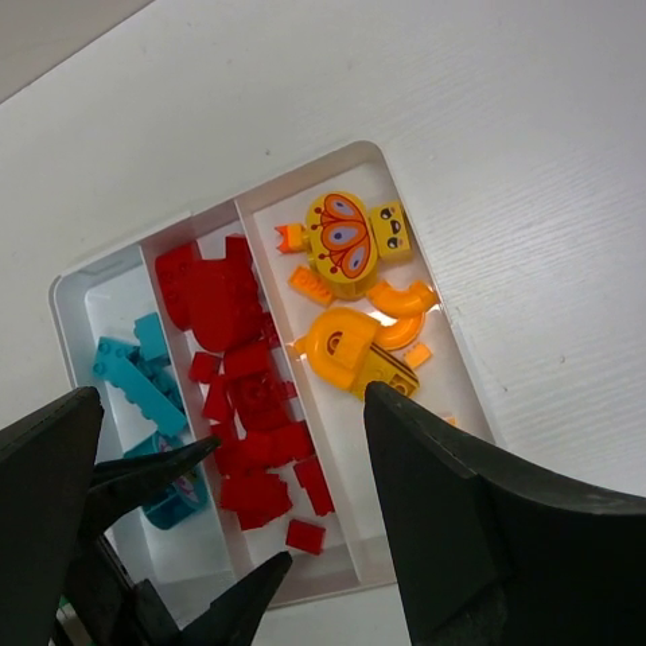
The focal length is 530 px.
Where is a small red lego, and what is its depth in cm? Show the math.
Pixel: (306, 537)
Endpoints: (288, 531), (322, 542)
Size in the image = sqrt((322 - 288)**2 + (542 - 531)**2) = 36 px
Real size ~ 2.4 cm
Depth = focal length * real size / size in the image = 530 * 2.4 / 36 = 35.3 cm
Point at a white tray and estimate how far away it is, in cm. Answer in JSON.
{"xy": [195, 559], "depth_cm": 39.0}
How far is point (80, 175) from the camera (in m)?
0.453
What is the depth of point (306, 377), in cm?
36.6
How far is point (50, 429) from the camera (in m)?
0.112
